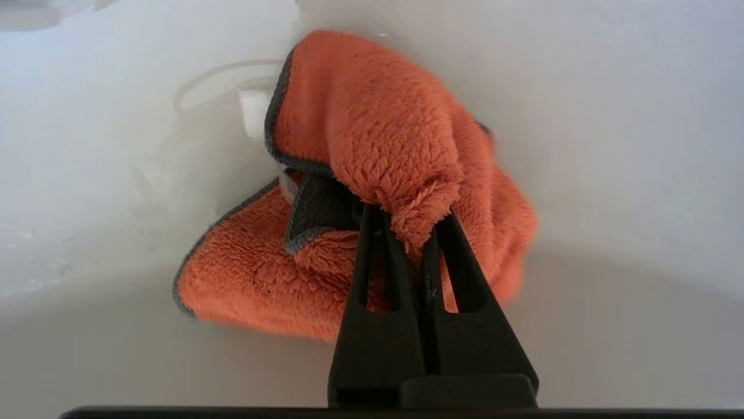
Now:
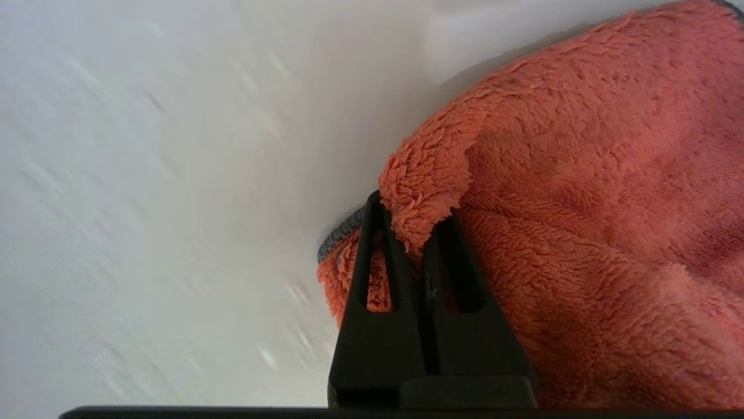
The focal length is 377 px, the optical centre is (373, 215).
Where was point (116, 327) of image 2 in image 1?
out of view
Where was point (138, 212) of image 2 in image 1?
out of view
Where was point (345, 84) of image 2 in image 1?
out of view
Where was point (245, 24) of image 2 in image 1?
out of view
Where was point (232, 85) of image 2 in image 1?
out of view
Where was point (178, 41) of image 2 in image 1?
out of view
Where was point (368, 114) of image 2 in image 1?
out of view
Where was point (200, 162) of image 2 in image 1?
out of view
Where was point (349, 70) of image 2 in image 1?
out of view
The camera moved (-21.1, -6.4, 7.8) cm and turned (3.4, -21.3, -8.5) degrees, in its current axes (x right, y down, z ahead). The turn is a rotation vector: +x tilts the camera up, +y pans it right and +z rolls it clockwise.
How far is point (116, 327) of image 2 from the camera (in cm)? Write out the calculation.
In image 1: out of view, so can't triangulate
Estimated depth ≈ 15.3 cm
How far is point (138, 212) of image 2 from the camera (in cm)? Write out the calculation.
In image 1: out of view, so can't triangulate
Estimated depth ≈ 14.8 cm
